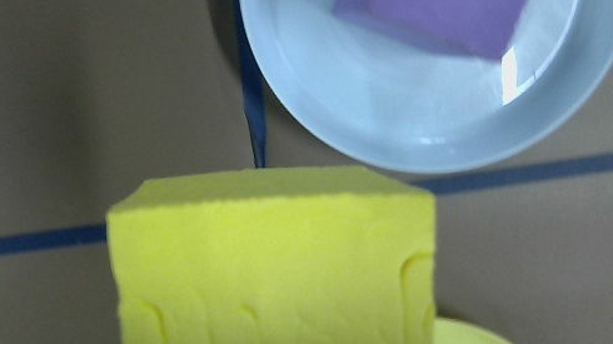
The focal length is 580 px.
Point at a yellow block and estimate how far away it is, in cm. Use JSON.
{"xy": [275, 295], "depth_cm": 10.9}
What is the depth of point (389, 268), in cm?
10.8
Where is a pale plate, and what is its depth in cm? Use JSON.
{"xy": [518, 75], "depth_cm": 29.2}
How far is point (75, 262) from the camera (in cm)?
30.4
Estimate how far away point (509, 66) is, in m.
0.29
